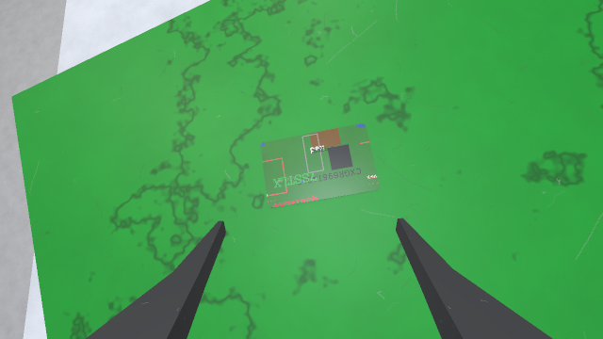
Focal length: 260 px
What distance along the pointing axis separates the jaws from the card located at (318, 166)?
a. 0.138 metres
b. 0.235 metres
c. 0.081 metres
c. 0.081 metres
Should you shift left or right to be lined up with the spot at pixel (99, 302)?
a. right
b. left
b. left
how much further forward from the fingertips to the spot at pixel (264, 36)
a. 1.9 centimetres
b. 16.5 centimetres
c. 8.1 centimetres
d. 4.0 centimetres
b. 16.5 centimetres
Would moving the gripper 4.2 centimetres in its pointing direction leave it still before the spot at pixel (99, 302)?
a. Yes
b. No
b. No
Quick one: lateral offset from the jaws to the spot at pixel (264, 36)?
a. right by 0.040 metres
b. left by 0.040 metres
b. left by 0.040 metres
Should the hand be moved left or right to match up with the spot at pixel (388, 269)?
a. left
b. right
b. right
